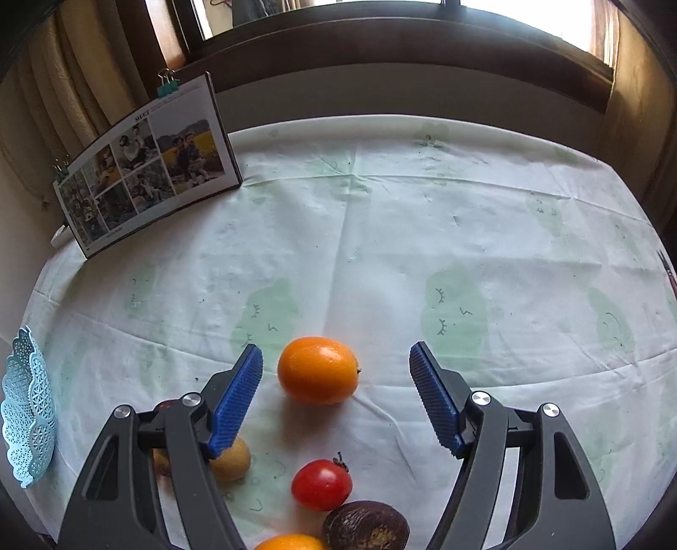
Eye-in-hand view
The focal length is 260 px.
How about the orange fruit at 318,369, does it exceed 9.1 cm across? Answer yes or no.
No
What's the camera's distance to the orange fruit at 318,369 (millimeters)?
Somewhere near 116 mm.
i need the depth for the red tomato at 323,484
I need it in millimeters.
Maybe 89 mm.
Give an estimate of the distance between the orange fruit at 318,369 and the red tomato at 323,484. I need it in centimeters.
I'd say 5.6 cm.
